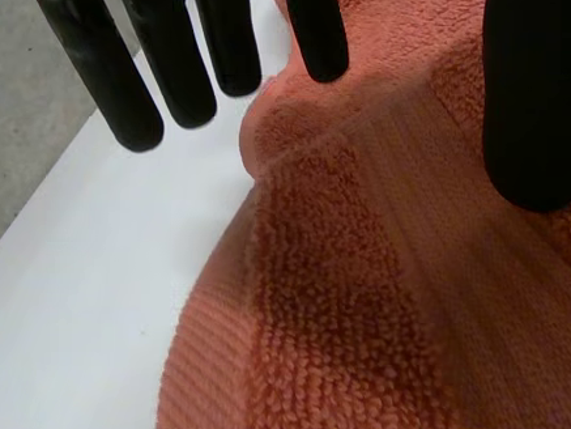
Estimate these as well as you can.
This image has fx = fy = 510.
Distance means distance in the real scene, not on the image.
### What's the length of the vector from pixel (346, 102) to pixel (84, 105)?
471 mm

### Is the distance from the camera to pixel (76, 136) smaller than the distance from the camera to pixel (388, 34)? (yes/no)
No

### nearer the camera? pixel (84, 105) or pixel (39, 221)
Pixel (39, 221)

